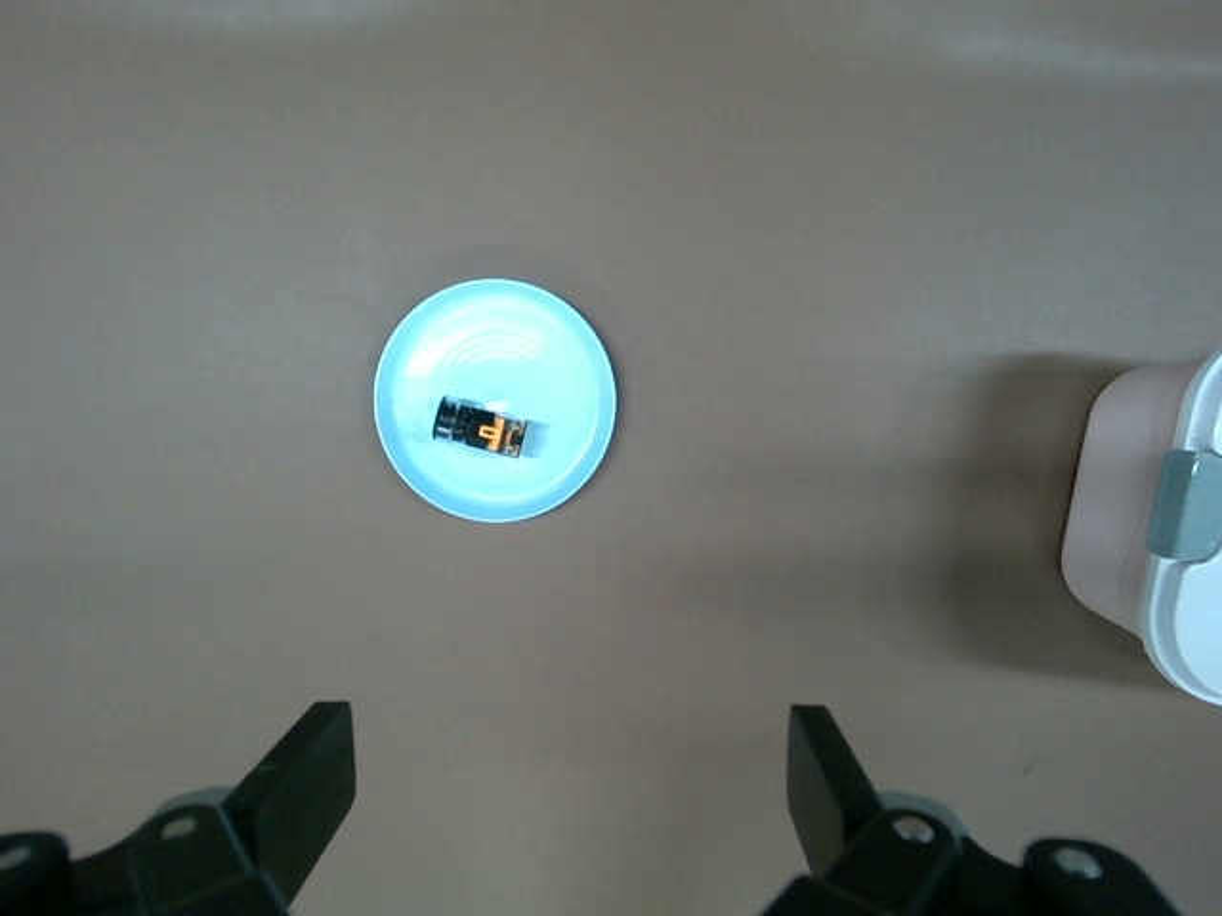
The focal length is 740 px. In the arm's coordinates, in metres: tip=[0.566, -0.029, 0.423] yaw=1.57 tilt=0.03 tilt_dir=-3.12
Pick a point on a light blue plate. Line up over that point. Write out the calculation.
Light blue plate: at (503, 344)
Going straight down, the gripper lands at: (605, 511)
Gap right in the picture ≈ -0.077 m
Gap up in the picture ≈ 0.133 m
Picture right, in the arm's axes = (cos(yaw), sin(yaw)) = (cos(1.57), sin(1.57)) = (0.001, 1.000)
Picture up, in the arm's axes = (-sin(yaw), cos(yaw)) = (-1.000, 0.001)
Move = gap right × picture right + gap up × picture up = -0.077 × (0.001, 1.000) + 0.133 × (-1.000, 0.001) = (-0.133, -0.077) m
Goal = tip + move = (0.566, -0.029) + (-0.133, -0.077) = (0.433, -0.106) m
Length of the move = √((-0.133)² + (-0.077)²) = 0.154 m
Lined up before the move (within 0.02 m)? 0.154 ≥ 0.02, so no
